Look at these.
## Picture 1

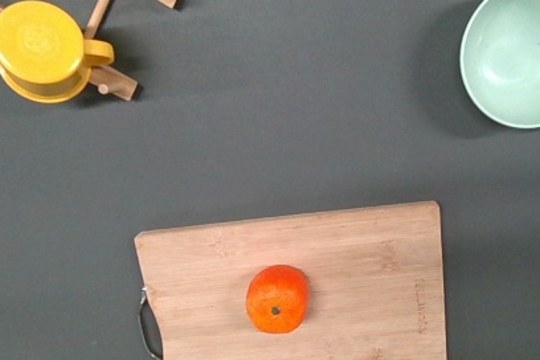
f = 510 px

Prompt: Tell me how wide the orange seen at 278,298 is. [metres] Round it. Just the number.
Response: 0.07

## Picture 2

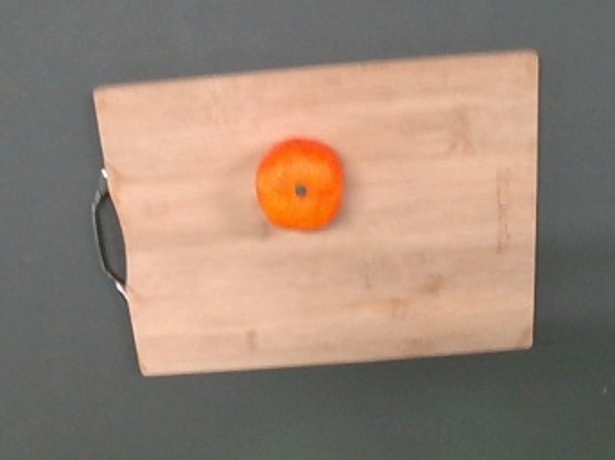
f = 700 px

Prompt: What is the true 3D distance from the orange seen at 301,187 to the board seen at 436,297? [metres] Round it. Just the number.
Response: 0.16

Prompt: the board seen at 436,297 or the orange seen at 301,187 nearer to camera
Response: orange

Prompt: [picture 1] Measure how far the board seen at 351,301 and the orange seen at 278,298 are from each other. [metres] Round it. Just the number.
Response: 0.10

